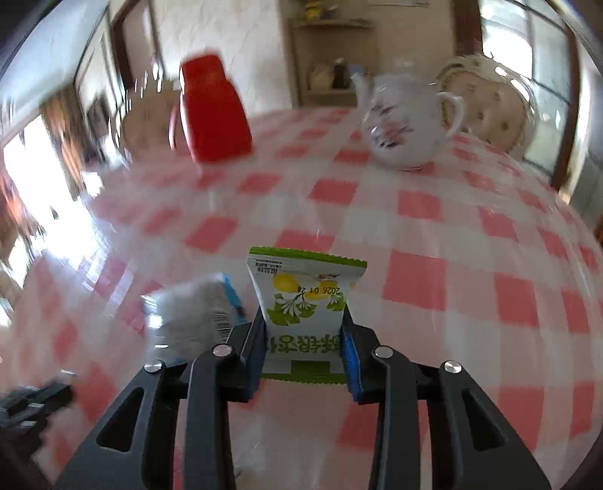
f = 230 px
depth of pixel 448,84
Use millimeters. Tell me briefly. Maybe 691 millimetres.
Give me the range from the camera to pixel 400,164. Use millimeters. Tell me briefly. Roughly 299 millimetres from the viewpoint.
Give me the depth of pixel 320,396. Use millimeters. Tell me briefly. Roughly 123 millimetres from the viewpoint.
